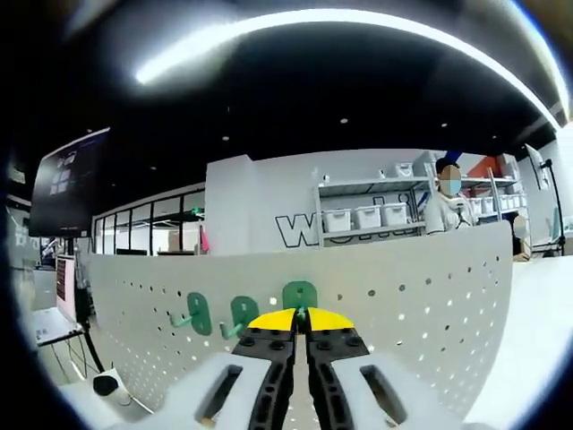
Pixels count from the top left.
Q: Need to know the nearer one: the surface at x=175, y=241 or the surface at x=318, y=162. Answer in a sentence.
A: The closer one is the surface at x=318, y=162.
Q: Find the depth of the surface at x=165, y=202. Tell me briefly.
A: Close to 3.68 meters.
Q: Looking at this photo, is the surface at x=201, y=252 or the surface at x=158, y=302 farther from where the picture was taken? Tell me briefly.
A: The surface at x=201, y=252.
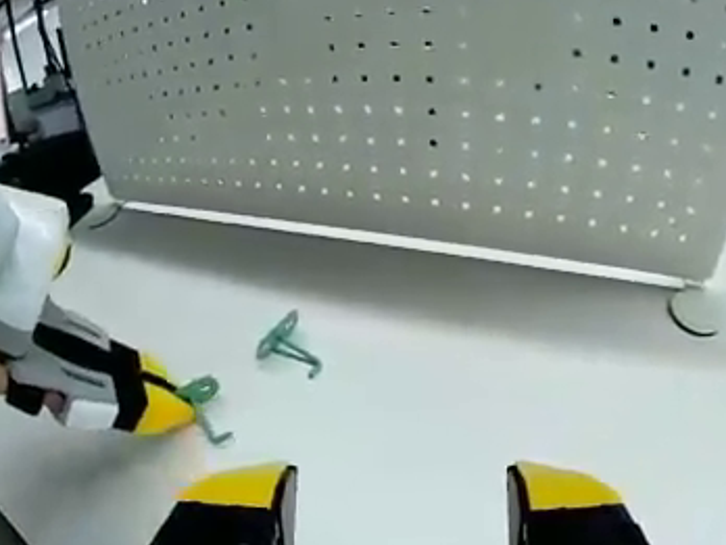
Q: Need to know the nearer one: the surface at x=295, y=310 or the surface at x=364, y=209. Answer in a sentence.
A: The closer one is the surface at x=295, y=310.
Q: Find the depth of the surface at x=97, y=132. Tell me briefly.
A: Close to 0.49 meters.
Q: Looking at this photo, is the surface at x=432, y=172 or the surface at x=211, y=460 farther from where the picture was taken? Tell me briefly.
A: The surface at x=432, y=172.
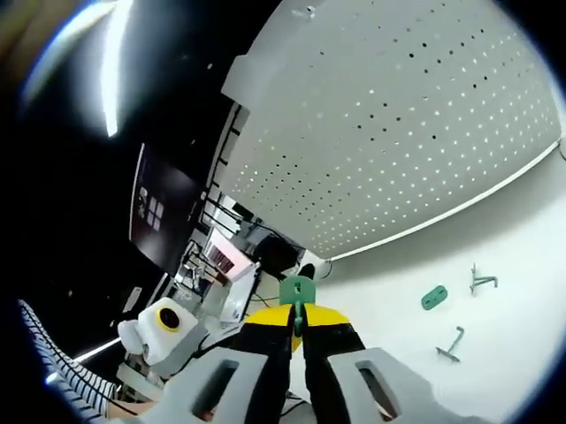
Q: Need to know the nearer one: the surface at x=319, y=344 or the surface at x=392, y=137. Answer in a sentence.
A: The closer one is the surface at x=319, y=344.
Q: Find the depth of the surface at x=439, y=164. Tell me briefly.
A: Close to 0.21 meters.
Q: Looking at this photo, is the surface at x=137, y=176 or the surface at x=393, y=128 farther from where the picture was taken? Tell me briefly.
A: The surface at x=137, y=176.
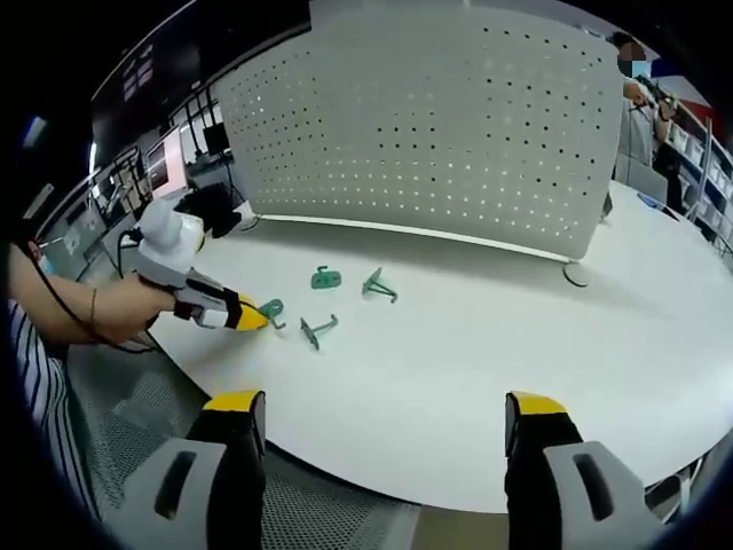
Q: Need to know the nearer one: the surface at x=370, y=394 or the surface at x=330, y=315. Answer in a sentence.
A: The closer one is the surface at x=370, y=394.
Q: Find the depth of the surface at x=365, y=246. Tell me briefly.
A: Close to 0.40 meters.
Q: Looking at this photo, is the surface at x=474, y=360 or the surface at x=471, y=320 farther from where the picture was taken? Tell me briefly.
A: The surface at x=471, y=320.
